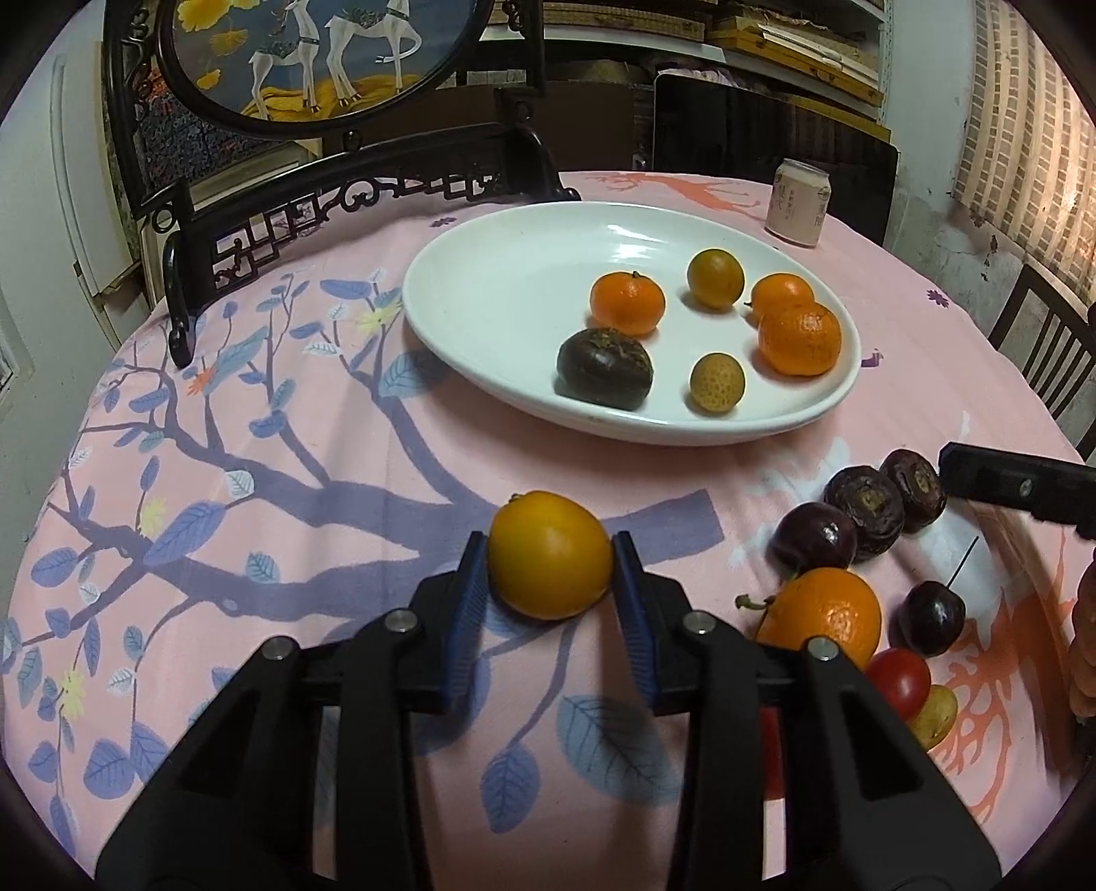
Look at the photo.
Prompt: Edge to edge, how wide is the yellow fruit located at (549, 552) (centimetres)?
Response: Approximately 3.5 cm.

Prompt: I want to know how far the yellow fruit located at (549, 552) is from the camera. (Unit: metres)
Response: Approximately 0.107 m.

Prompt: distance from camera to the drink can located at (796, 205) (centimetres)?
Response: Approximately 33.6 cm.

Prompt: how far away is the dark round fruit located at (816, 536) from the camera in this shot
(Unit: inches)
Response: Approximately 4.5 in.

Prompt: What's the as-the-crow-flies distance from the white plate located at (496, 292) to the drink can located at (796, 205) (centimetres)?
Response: Approximately 34.1 cm.

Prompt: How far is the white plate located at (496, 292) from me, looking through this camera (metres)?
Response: Approximately 0.244 m.

